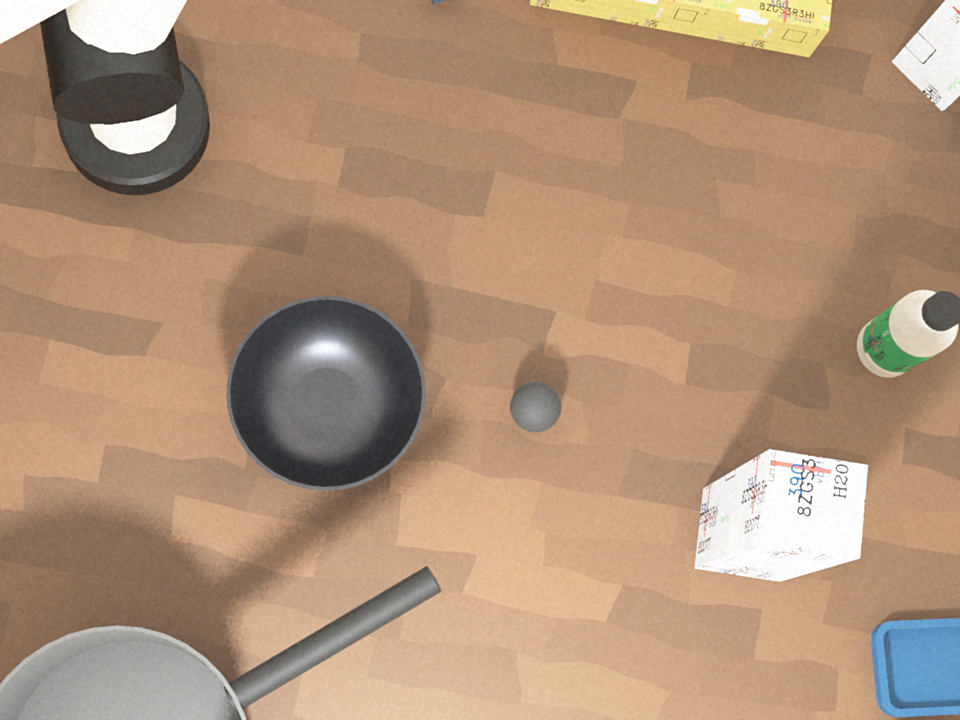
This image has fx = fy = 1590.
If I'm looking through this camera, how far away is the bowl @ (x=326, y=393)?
About 4.3 feet.
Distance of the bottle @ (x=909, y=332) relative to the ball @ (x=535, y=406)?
About 1.0 feet.
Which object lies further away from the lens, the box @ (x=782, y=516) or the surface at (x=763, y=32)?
The surface at (x=763, y=32).
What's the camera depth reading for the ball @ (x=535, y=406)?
About 4.3 feet.
